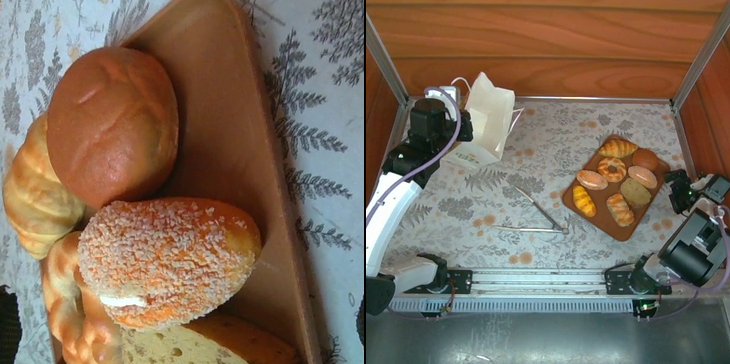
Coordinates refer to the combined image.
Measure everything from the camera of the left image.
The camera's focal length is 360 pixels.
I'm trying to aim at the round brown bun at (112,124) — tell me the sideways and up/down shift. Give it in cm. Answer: Left by 3.6 centimeters, up by 2.1 centimeters
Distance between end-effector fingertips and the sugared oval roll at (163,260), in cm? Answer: 5.1 centimeters
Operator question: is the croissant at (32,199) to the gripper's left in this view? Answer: Yes
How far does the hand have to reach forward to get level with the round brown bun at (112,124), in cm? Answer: 9.5 centimeters
